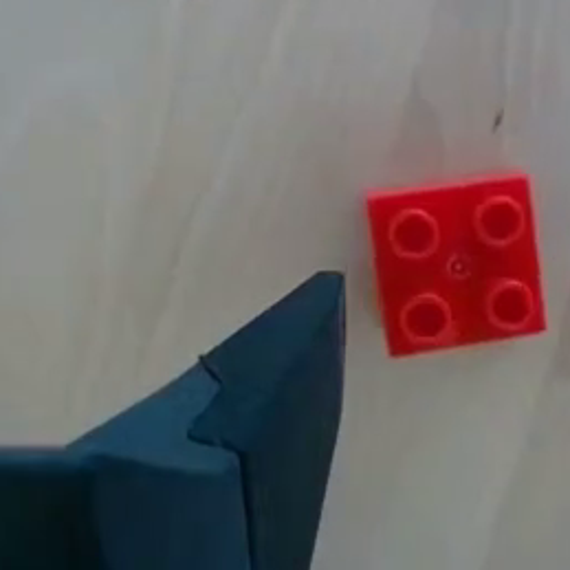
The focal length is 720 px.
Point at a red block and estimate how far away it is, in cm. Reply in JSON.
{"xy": [456, 229], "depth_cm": 13.9}
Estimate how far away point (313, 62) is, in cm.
15.3
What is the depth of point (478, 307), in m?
0.141
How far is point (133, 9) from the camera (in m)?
0.148
